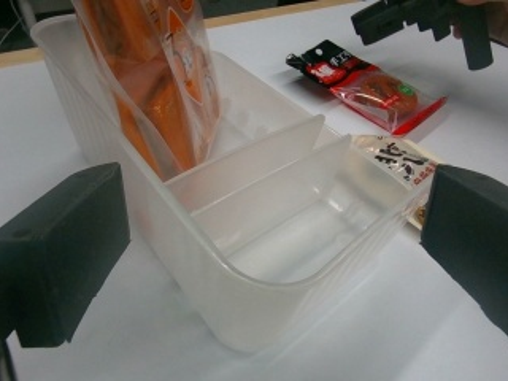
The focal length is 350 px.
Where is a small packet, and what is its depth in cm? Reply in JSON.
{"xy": [378, 96], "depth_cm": 34.3}
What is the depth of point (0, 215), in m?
0.22
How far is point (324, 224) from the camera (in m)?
0.25
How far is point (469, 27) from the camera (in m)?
0.35
